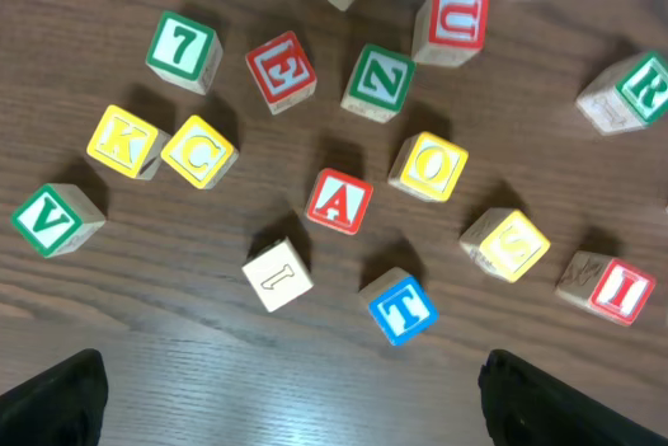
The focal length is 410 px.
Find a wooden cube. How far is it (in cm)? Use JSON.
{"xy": [506, 245], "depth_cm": 22.8}
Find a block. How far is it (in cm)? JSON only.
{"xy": [60, 217], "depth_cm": 22.2}
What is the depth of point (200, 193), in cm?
25.3
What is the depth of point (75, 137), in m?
0.249
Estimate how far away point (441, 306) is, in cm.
26.1
